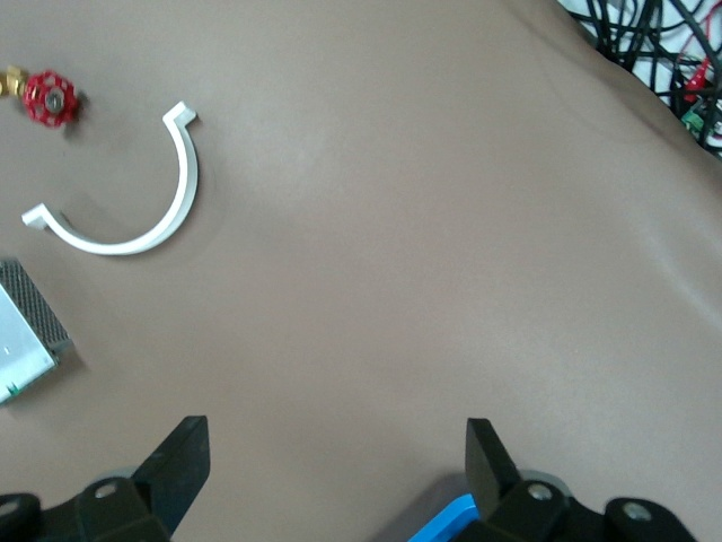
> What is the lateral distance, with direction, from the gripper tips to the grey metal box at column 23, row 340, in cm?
Left: 32 cm.
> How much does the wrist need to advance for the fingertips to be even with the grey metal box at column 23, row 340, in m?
About 0.25 m.
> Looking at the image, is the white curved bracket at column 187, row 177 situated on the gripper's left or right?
Left.
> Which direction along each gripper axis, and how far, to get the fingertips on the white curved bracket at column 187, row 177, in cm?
Left: 16 cm; up: 13 cm; forward: 27 cm.
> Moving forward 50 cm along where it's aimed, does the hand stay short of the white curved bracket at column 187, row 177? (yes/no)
No.
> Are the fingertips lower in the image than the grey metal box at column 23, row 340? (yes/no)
Yes.
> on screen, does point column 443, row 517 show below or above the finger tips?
Below.
